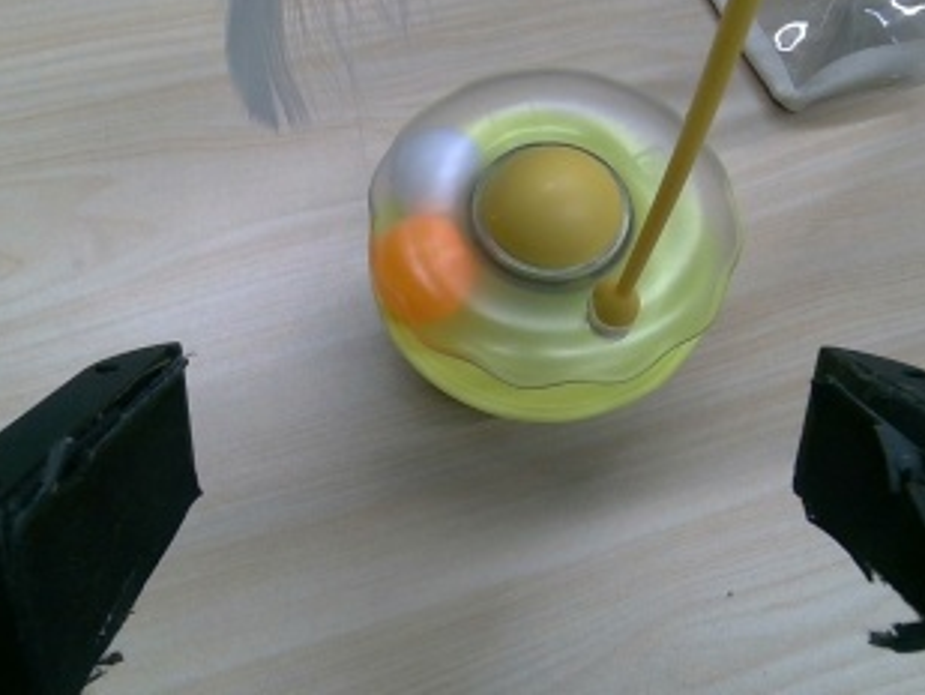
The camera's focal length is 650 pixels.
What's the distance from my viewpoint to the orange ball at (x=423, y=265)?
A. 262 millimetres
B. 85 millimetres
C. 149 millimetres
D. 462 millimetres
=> C
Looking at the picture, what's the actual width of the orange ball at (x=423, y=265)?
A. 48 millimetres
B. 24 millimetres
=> B
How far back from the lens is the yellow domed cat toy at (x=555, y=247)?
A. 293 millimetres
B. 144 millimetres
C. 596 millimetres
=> B
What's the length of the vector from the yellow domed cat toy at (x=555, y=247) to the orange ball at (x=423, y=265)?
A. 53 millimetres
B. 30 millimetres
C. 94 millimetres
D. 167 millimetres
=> B
